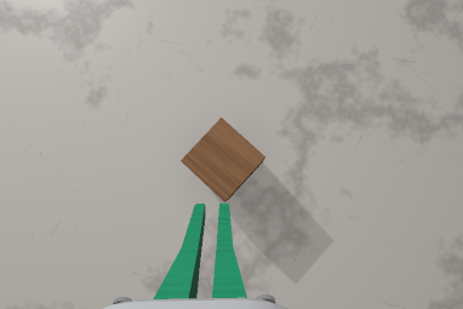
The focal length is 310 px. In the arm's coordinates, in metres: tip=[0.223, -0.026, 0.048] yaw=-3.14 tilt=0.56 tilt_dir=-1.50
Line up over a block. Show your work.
Block: at (223, 159)
Where the gripper would land: (230, 199)
Error right in the image ~ -0.002 m
Error up in the image ~ 0.032 m
Image right, in the arm's axes = (cos(yaw), sin(yaw)) = (cos(-3.14), sin(-3.14)) = (-1.000, -0.002)
Image up, in the arm's axes = (-sin(yaw), cos(yaw)) = (0.002, -1.000)
Move = error right * image right + error up * image up = -0.002 * (-1.000, -0.002) + 0.032 * (0.002, -1.000) = (0.002, -0.032) m
Goal = tip + move = (0.223, -0.026) + (0.002, -0.032) = (0.225, -0.058) m
Length of the move = sqrt(0.002**2 + (-0.032)**2) = 0.032 m
Lined up to begin with (within 0.02 m)? 0.032 >= 0.02, so no
